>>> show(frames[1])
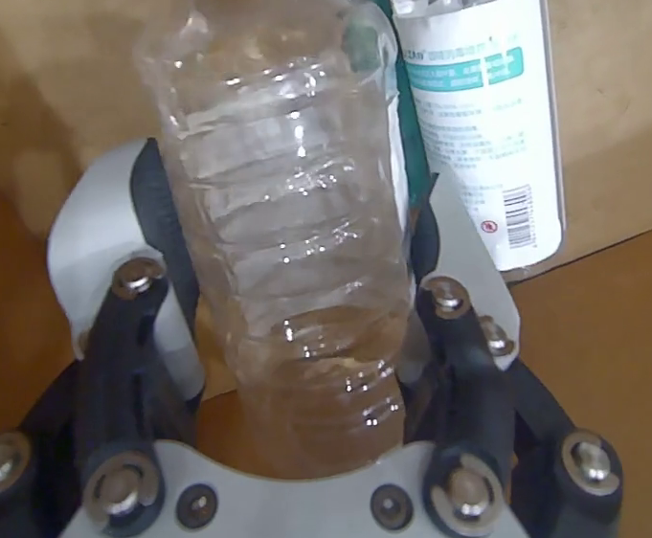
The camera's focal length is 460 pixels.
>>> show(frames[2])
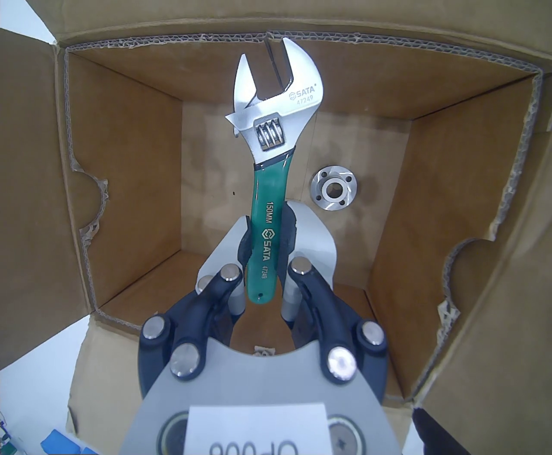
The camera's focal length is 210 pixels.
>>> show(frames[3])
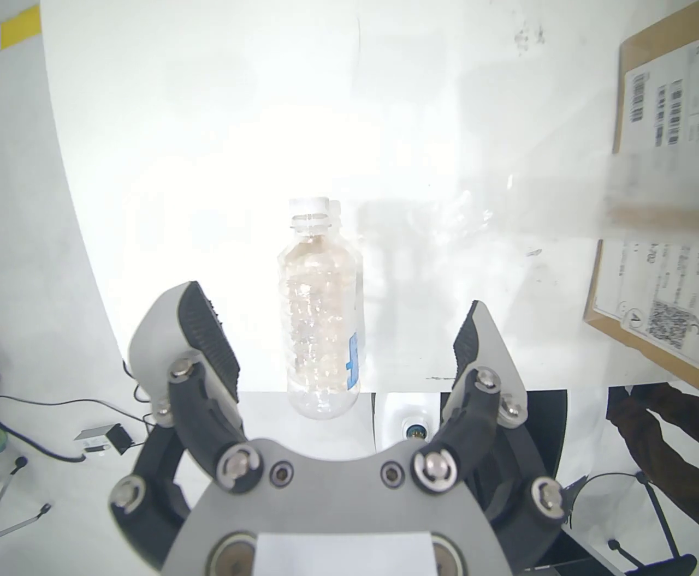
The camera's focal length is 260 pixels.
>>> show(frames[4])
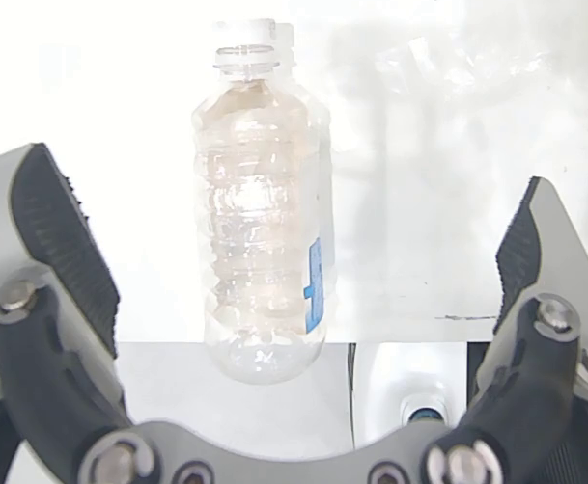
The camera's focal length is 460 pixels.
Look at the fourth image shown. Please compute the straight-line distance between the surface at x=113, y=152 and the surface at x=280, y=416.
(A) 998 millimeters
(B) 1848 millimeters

A

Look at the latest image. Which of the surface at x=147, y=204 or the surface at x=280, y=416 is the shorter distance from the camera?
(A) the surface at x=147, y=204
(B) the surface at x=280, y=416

A

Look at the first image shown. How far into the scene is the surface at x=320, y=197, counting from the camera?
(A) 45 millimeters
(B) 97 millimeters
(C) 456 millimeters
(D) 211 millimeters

B

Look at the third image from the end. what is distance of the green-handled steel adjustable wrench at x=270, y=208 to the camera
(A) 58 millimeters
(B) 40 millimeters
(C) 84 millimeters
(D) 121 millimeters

D

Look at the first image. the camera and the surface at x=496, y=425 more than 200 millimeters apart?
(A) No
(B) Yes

A

